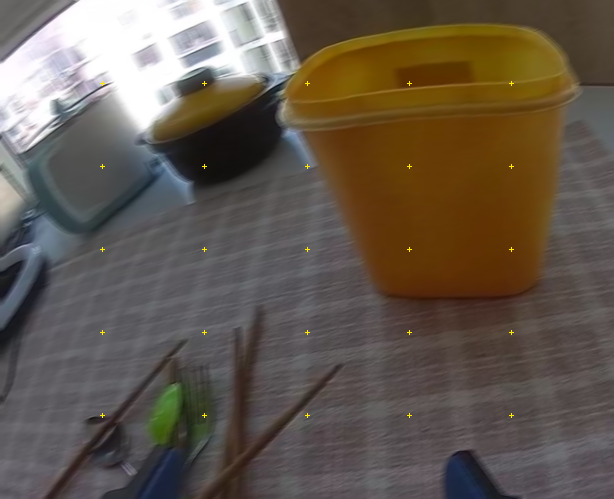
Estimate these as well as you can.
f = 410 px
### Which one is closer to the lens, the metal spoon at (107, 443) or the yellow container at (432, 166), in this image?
The yellow container.

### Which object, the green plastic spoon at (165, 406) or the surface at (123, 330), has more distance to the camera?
The surface at (123, 330).

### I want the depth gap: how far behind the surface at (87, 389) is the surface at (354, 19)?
Roughly 5.3 inches.

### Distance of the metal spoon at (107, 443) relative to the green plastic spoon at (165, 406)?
Roughly 2.9 inches.

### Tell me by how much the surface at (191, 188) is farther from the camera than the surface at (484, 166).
Roughly 12.7 inches.

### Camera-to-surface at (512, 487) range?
Roughly 6.1 inches.

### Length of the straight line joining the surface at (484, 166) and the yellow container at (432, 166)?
Roughly 0.9 inches.

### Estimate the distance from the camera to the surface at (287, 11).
Roughly 17.1 inches.

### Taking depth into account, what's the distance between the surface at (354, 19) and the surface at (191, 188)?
Roughly 11.2 inches.

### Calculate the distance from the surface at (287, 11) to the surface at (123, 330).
Roughly 15.5 inches.

